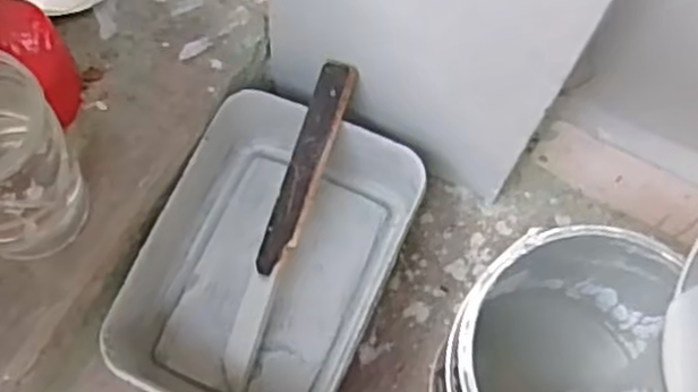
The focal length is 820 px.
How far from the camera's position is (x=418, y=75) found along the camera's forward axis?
26.22 inches

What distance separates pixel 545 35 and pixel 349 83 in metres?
0.186

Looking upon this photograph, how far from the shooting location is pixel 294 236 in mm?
682

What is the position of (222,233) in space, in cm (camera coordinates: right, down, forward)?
(-12.0, 3.6, 75.0)

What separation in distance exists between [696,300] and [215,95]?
403 millimetres

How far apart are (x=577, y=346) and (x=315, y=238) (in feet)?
0.826

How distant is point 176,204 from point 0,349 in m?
0.218

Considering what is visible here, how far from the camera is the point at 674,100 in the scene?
0.641 meters

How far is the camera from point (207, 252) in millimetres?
746

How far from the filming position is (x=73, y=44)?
27.93 inches

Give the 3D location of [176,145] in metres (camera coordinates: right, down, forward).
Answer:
(-0.147, -0.042, 0.676)

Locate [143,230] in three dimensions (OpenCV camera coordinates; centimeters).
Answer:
(-17.3, 2.9, 66.7)

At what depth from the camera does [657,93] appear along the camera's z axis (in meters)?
0.643

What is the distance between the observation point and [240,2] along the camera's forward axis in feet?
2.397

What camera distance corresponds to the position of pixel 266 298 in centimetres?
69.1

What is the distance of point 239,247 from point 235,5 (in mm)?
218

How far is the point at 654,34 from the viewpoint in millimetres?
600
